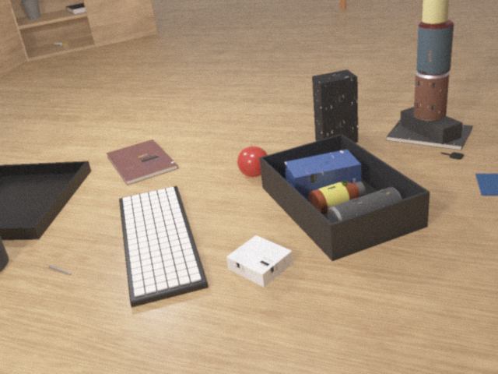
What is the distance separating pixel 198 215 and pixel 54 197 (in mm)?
368

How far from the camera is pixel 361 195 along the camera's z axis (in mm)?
1071

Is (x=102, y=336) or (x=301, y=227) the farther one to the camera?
(x=301, y=227)

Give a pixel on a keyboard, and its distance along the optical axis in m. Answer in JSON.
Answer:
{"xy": [159, 247], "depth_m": 1.008}

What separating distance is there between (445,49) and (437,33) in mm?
43

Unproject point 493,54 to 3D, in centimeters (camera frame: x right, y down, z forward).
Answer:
(80.3, -43.5, 178.2)

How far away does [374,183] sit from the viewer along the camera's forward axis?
44.11 inches

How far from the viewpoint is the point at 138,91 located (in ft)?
6.068

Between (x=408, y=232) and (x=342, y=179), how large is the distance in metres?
0.177

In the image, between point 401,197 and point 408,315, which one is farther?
point 401,197

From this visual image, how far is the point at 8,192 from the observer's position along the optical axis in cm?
129.3

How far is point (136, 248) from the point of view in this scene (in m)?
1.007

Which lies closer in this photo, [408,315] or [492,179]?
[408,315]

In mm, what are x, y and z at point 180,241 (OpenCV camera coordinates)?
(-127, 102, 1010)

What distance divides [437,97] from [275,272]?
0.611 metres

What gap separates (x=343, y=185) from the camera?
105.1cm

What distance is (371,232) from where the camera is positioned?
3.100 feet

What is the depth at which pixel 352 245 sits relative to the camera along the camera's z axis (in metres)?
0.939

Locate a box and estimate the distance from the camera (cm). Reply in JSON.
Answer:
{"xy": [335, 104], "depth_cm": 126.5}
